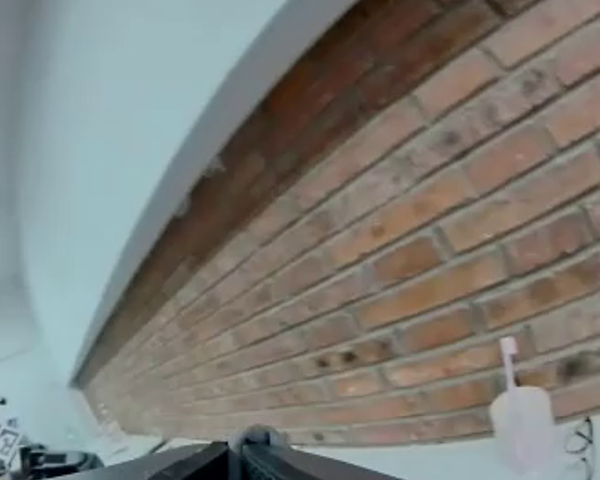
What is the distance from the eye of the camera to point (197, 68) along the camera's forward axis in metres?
0.382

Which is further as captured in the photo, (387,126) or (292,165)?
(292,165)

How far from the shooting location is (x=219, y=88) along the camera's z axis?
1.227ft

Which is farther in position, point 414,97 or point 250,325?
point 250,325

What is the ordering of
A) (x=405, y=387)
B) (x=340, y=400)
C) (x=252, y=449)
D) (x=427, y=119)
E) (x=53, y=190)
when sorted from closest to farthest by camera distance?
(x=252, y=449)
(x=427, y=119)
(x=405, y=387)
(x=340, y=400)
(x=53, y=190)

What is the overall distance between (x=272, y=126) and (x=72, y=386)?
3.443 meters

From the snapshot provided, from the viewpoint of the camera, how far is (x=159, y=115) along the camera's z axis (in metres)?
0.446

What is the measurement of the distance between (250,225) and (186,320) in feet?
1.299

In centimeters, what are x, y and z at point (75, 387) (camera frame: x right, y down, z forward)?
(-250.2, 156.5, 210.7)

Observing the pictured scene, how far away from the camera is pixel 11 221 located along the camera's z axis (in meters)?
1.823

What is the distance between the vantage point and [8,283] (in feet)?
7.279

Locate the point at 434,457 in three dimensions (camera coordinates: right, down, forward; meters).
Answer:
(0.254, 0.347, 0.369)

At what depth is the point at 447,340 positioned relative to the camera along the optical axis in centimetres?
37.8

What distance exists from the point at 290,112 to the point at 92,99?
1.787 feet

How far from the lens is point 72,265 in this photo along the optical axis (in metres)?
0.949

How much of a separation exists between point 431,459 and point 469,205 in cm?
40.4

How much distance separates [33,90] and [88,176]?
2.691 feet

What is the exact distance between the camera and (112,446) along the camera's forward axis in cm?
114.5

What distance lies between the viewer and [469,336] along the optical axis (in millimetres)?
361

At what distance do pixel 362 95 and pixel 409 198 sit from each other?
16.2 cm

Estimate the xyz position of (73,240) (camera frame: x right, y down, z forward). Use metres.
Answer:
(-0.869, -0.048, 0.862)

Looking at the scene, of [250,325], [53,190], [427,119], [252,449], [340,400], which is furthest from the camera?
[53,190]

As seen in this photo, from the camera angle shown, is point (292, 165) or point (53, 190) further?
point (53, 190)
